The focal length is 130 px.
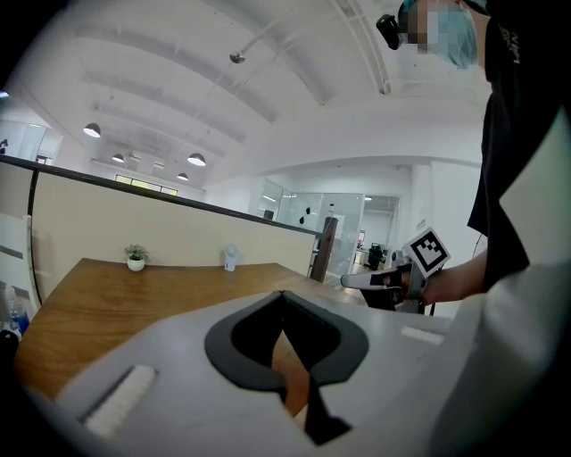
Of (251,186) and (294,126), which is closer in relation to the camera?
(294,126)

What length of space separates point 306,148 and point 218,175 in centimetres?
400.2

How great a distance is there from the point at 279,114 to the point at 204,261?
3831 millimetres

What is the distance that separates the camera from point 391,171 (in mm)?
2780

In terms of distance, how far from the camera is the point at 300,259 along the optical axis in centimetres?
116.1

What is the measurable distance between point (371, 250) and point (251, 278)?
15.607 feet

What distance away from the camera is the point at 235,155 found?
4.236 m

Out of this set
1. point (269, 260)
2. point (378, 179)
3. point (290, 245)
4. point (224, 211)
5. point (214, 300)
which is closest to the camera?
point (214, 300)

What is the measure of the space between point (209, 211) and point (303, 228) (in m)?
0.819

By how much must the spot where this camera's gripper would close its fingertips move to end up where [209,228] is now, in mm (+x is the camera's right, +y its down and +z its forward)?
(-342, -47, 457)

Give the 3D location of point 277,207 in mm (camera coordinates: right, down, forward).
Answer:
(-203, -661, 4597)

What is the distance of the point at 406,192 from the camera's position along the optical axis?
8.338ft

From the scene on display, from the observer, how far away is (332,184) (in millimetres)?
3835

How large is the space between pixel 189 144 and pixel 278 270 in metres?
5.471

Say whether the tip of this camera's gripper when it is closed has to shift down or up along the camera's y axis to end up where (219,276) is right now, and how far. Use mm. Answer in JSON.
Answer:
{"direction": "down", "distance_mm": 154}

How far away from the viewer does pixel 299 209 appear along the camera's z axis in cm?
458.6

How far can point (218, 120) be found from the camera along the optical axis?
304.4cm

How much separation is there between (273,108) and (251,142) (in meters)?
1.290

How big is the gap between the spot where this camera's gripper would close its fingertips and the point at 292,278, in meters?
0.625

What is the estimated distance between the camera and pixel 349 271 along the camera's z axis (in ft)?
10.636

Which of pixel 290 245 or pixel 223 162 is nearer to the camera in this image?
pixel 290 245

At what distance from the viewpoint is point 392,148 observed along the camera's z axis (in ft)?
4.409

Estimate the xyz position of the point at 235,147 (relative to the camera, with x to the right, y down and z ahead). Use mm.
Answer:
(-1671, -2819, 4264)

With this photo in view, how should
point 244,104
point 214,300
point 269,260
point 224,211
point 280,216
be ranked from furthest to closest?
point 280,216, point 244,104, point 269,260, point 224,211, point 214,300

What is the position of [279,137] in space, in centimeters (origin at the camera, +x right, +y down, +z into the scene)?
(-7.6, -211.6, 286.9)

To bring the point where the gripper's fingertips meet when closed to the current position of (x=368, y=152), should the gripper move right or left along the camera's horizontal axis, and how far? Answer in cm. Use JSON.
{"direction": "right", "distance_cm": 118.7}

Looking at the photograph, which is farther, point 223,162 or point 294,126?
point 223,162
